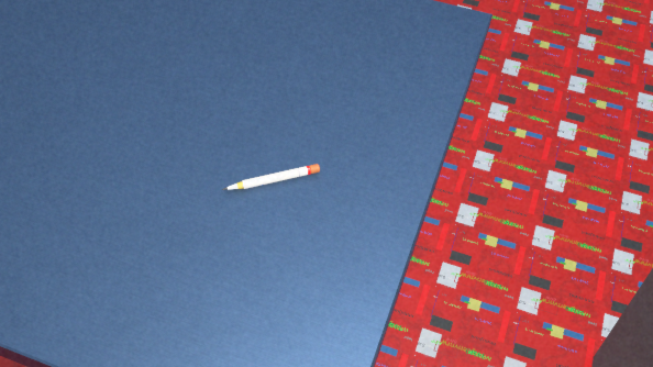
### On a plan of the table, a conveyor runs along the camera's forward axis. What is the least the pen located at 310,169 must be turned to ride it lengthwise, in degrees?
68°

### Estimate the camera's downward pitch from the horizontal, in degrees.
52°

